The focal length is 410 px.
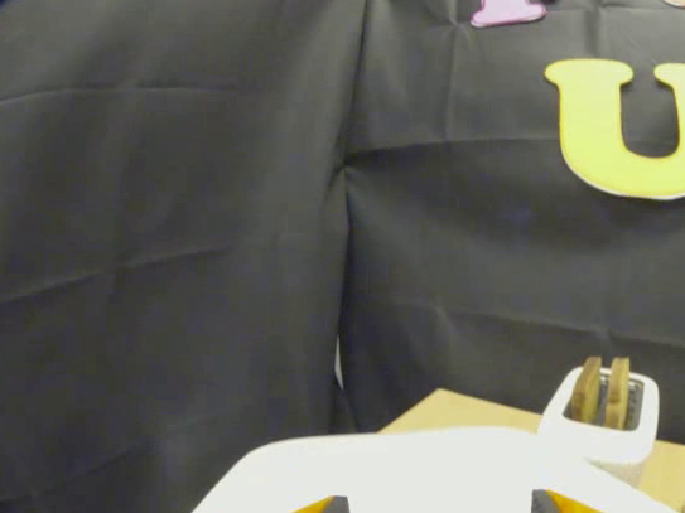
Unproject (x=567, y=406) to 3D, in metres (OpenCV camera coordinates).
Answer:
(0.268, 0.201, 0.397)

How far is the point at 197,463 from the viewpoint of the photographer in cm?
78.1

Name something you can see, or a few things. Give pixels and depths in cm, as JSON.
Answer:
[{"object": "white toaster", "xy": [602, 415], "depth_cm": 38.0}]

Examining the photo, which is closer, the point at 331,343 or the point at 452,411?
the point at 452,411

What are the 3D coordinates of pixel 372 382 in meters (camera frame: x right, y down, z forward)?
(0.075, 0.383, 1.030)

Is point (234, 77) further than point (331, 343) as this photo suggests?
No

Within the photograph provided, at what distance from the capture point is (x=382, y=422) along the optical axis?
1017 mm

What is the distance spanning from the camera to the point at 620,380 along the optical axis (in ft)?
1.204

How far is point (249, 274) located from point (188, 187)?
0.838 feet

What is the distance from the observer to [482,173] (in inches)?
30.54

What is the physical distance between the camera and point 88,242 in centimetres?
67.3

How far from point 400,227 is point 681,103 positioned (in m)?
0.681

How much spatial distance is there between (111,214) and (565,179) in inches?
33.67

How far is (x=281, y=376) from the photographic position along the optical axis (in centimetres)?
92.1

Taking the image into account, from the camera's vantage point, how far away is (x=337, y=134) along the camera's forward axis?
1.002m

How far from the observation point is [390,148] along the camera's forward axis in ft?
3.095

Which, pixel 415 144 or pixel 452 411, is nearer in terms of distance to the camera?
pixel 452 411

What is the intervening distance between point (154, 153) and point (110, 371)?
0.491 meters
